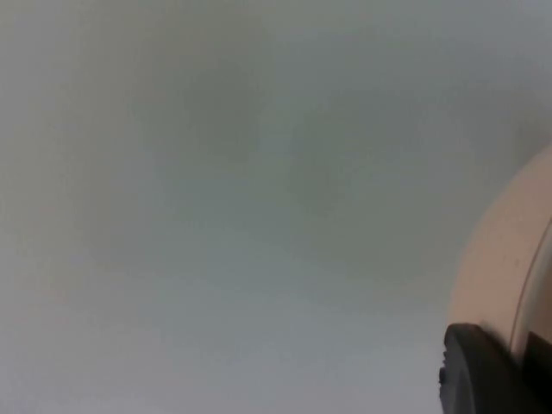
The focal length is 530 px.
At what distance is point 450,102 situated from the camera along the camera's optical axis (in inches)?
11.15

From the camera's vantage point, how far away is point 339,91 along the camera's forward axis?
11.40 inches

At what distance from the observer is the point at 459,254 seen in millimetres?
284

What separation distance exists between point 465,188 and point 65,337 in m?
0.235

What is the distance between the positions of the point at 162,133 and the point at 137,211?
46 millimetres

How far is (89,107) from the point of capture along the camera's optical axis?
301 mm

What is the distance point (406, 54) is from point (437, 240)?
0.101 metres

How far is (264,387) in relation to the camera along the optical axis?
293mm

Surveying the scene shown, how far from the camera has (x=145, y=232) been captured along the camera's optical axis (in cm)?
29.8

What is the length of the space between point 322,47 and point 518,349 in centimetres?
22.2

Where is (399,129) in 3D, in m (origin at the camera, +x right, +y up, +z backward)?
(0.065, 0.047, -0.286)

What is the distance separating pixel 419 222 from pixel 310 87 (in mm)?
94

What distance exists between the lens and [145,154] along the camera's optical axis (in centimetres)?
29.8

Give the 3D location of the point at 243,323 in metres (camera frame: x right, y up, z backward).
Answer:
(-0.020, -0.060, -0.293)

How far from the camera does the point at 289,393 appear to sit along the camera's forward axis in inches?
11.48

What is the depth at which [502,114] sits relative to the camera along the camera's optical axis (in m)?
0.282

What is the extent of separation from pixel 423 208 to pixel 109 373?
196 millimetres

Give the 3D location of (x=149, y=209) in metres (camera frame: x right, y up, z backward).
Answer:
(-0.073, 0.004, -0.298)
